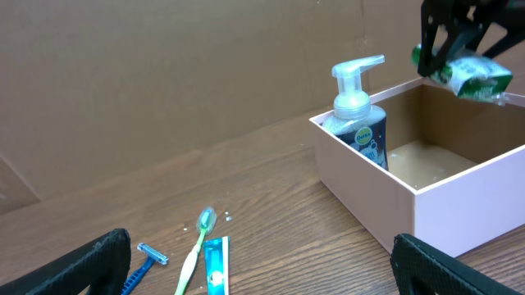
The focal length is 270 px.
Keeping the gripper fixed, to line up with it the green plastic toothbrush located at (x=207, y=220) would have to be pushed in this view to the right.
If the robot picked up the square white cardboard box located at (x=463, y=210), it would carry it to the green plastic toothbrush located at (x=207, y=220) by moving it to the left in the frame.
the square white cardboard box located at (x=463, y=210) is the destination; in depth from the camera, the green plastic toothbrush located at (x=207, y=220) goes closer
